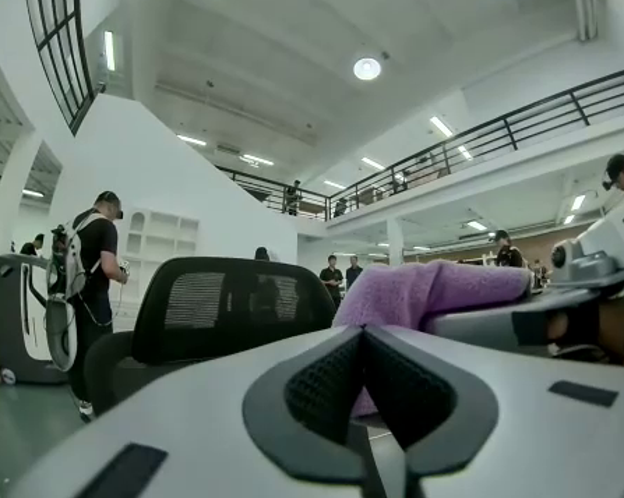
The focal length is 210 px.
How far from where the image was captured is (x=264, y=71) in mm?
4188

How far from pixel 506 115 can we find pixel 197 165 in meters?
4.960

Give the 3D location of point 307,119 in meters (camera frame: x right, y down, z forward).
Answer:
(-0.260, -3.763, 5.560)

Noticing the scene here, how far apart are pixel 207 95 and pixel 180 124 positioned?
168.2cm

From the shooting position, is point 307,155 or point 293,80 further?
point 307,155

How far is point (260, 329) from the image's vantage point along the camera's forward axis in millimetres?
349

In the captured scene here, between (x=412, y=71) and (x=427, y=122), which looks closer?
(x=412, y=71)

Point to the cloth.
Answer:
(434,293)

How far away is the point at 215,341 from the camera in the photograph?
1.035 ft

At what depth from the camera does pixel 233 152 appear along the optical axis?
705.1 cm

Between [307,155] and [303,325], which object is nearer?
[303,325]

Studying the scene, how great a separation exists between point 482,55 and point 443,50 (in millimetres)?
861

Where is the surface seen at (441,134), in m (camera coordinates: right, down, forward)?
(3.829, -3.504, 5.011)

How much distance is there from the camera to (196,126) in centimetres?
599.6

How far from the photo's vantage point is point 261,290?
1.181 feet

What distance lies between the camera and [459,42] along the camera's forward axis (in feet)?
7.564

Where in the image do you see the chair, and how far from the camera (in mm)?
(218,302), 326 mm

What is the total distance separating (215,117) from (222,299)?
7.276 m

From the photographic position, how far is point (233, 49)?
11.776 ft
